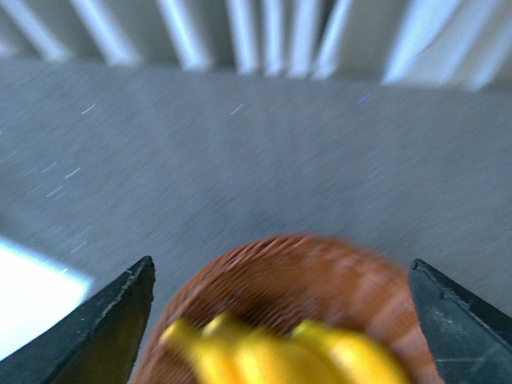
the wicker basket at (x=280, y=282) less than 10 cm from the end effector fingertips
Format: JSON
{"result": false}
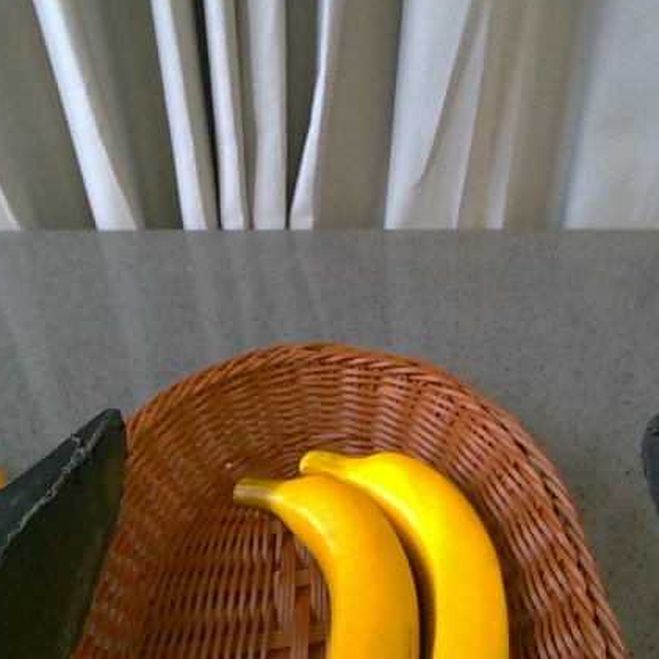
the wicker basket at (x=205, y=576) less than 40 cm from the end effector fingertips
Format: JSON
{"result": true}
